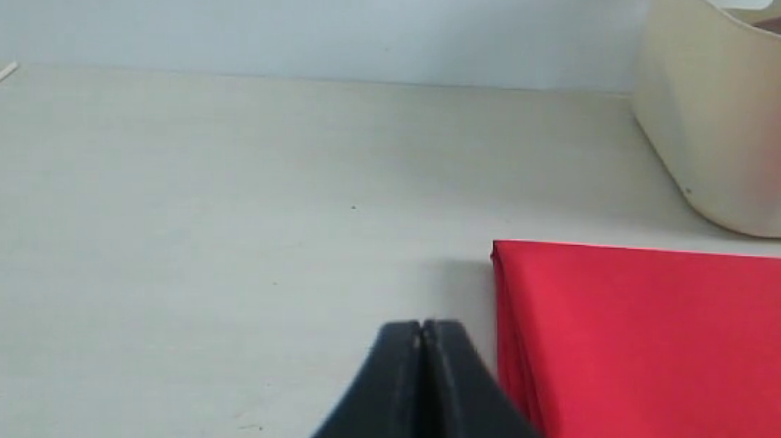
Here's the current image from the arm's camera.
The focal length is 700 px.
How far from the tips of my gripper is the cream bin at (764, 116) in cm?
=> about 39 cm
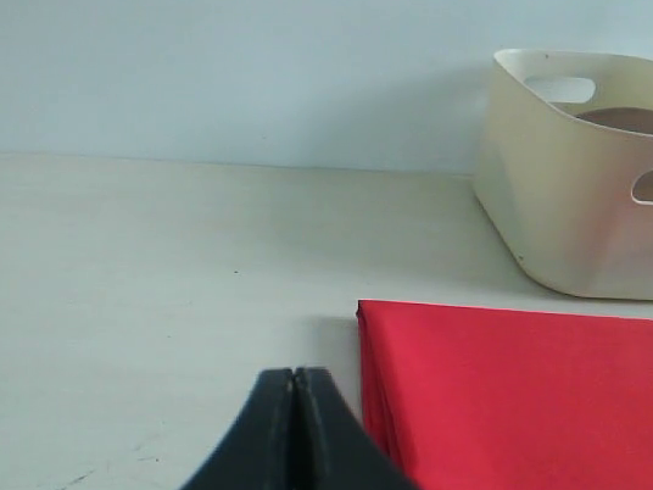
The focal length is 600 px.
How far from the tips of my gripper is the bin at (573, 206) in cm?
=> about 40 cm
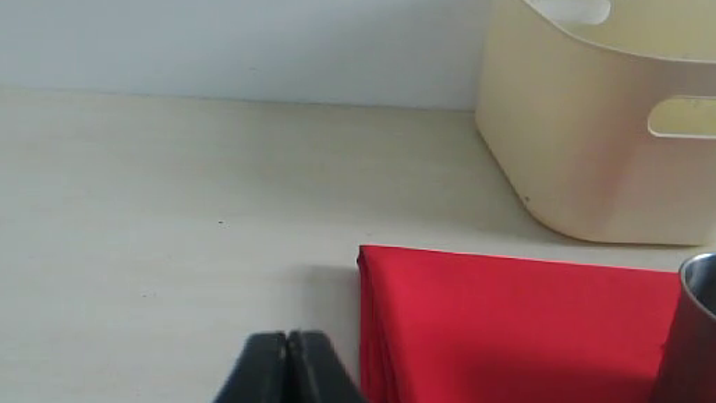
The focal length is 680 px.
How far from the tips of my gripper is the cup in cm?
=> about 26 cm
